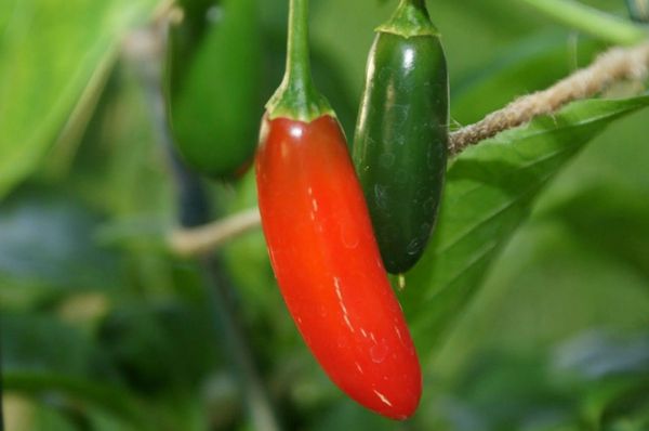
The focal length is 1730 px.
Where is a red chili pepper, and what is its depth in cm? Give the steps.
Location: (334, 264)
Edge pixels: (280, 119), (395, 418)
Apparent size = sqrt((395 - 280)^2 + (418 - 119)^2) = 320 px
Real size: about 6.2 cm
Depth = focal length * real size / apparent size = 1730 * 6.2 / 320 = 33.5 cm
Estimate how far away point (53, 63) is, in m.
0.347
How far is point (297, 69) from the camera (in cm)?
34.4
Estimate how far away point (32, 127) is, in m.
0.351
